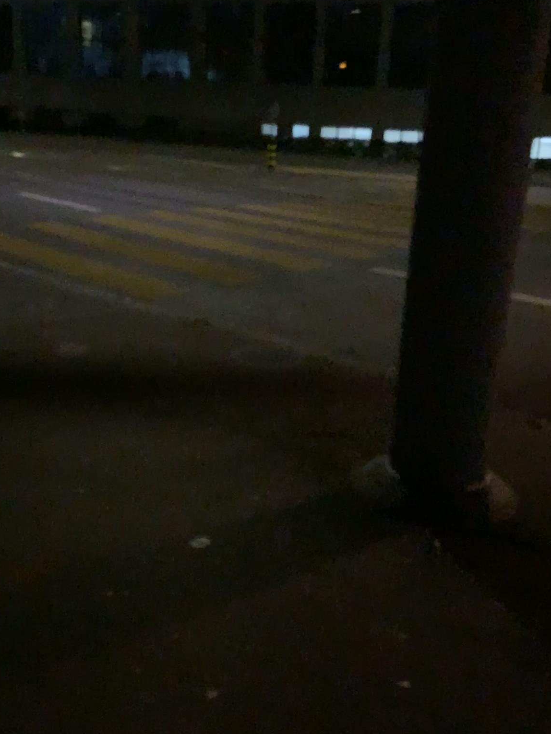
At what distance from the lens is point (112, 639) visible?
2.27 m

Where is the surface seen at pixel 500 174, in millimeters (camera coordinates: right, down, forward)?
(790, -674, 2711)

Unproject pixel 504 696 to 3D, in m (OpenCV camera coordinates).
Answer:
(0.61, 0.88, 2.09)

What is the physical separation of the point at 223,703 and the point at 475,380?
154 cm

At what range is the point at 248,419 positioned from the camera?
4.03 m

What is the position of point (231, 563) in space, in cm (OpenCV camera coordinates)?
(-15, 68, 270)

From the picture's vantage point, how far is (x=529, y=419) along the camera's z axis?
4.34 metres

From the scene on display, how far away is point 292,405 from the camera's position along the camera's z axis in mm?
4256

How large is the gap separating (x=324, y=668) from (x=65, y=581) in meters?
0.91

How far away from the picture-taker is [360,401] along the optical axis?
4.37 meters

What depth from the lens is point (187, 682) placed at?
211 cm

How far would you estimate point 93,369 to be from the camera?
4.71 meters

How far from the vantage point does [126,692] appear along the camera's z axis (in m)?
2.06

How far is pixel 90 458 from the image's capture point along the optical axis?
3.50m

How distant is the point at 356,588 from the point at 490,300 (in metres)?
1.15

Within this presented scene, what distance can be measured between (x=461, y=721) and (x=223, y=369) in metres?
3.05

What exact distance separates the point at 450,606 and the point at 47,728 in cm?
126
